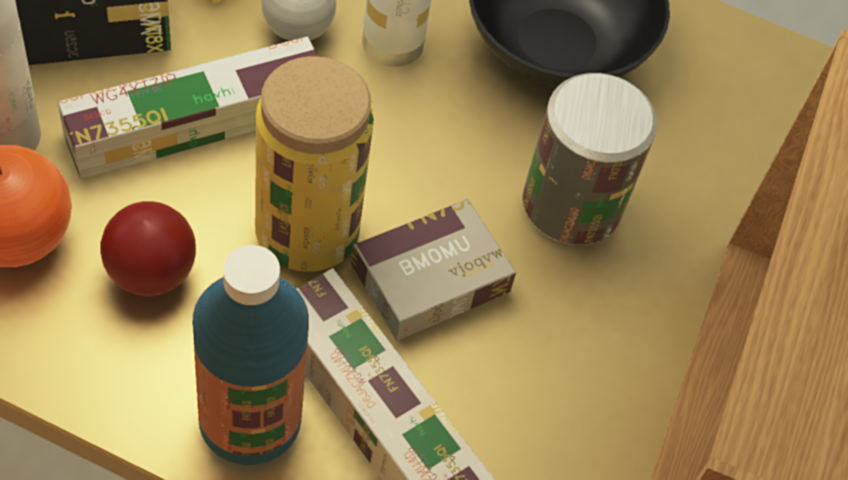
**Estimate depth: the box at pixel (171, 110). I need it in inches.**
roughly 38.8 inches

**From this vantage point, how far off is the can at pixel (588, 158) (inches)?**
roughly 36.2 inches

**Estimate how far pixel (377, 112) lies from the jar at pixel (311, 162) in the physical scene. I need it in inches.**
roughly 8.0 inches

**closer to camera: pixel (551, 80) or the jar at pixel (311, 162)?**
the jar at pixel (311, 162)

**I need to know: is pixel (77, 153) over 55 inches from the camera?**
nope

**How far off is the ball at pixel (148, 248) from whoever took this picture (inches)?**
roughly 35.5 inches

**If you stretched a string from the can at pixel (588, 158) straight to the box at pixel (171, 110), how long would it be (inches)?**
roughly 11.6 inches

